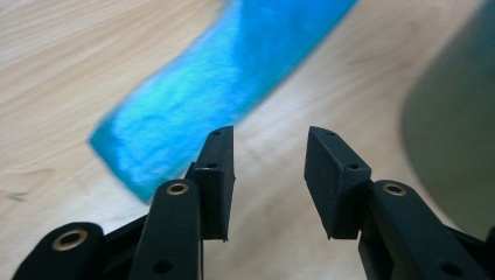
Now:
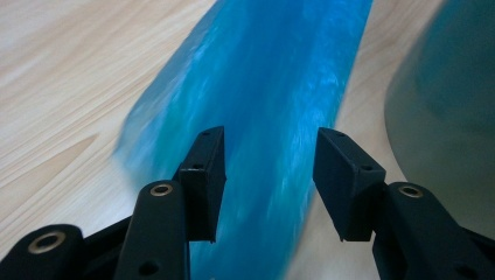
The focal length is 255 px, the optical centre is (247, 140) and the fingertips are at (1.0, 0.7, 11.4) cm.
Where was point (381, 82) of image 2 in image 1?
[395, 96]
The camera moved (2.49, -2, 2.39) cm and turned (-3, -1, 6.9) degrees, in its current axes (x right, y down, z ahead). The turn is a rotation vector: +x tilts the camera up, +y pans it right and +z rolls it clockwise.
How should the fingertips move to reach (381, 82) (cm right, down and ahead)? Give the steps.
In image 1: (395, 96)
Lens distortion: small
Without the rotation = (395, 96) rotated by (3, 1, -6.9) degrees = (396, 63)
Shift in y = 63 - 82 = -19 px
Pixels from centre = 63 - 140 = -77 px
Depth = (focal length * move down - pixels from centre * move ahead) / shift = (255 * (-2) - (-77) * 2.39) / (-19) = (-510 - (-184.03)) / (-19) = -325.97 / (-19) = 17.2 cm
Right of the camera = (x - centre x) * depth / focal length = (381 - 247) * 17.2 / 255 = 9.0 cm
Down from the camera = (y - centre y) * depth / focal length = (82 - 140) * 17.2 / 255 = -3.9 cm
From the fingertips = (right, down, depth) - fingertips = (9.0, -3.9, 17.2) - (1.0, 0.7, 11.4) = (8.0, -4.6, 5.8) cm
Between the fingers? no
